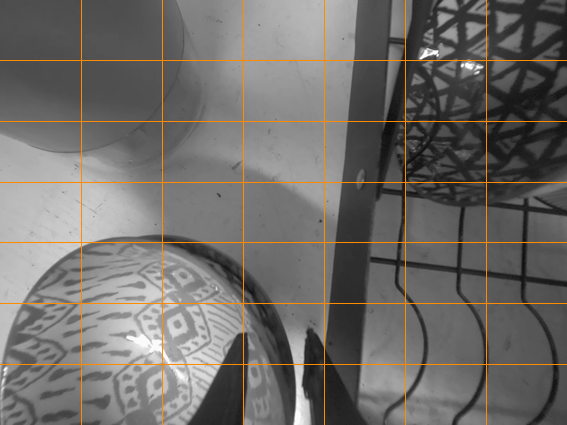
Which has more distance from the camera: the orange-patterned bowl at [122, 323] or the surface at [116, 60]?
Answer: the orange-patterned bowl at [122, 323]
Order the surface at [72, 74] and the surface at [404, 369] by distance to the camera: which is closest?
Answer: the surface at [72, 74]
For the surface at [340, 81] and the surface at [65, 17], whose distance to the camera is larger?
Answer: the surface at [340, 81]
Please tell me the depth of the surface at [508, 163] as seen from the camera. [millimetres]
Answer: 125 mm
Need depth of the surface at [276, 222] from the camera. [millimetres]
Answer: 160 mm
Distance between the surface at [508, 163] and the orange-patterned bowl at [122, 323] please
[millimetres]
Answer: 213 mm
